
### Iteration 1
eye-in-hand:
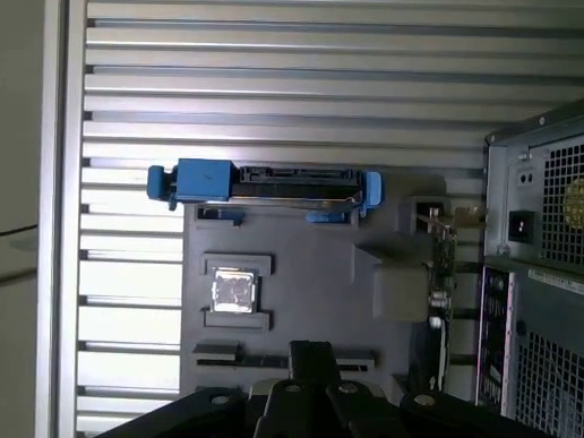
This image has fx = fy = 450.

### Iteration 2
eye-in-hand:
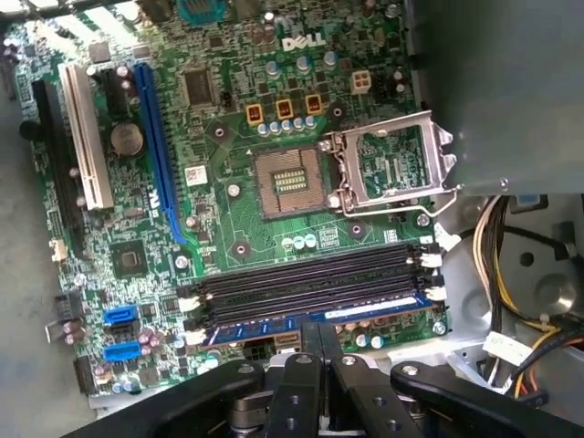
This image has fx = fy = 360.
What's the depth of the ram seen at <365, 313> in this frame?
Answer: ~20.5 centimeters
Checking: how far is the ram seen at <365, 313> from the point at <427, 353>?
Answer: ~7.6 centimeters
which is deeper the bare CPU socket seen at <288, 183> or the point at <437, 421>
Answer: The bare CPU socket seen at <288, 183>
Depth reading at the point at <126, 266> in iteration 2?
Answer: ~23.2 centimeters
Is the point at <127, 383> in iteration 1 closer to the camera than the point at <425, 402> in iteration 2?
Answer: No
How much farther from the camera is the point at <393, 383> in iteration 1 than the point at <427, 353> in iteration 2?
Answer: 12.5 centimeters
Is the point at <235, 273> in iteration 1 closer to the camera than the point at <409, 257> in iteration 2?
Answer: No
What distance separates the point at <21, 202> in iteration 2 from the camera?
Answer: ~21.5 centimeters
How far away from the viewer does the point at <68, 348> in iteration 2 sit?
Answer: ~23.0 centimeters
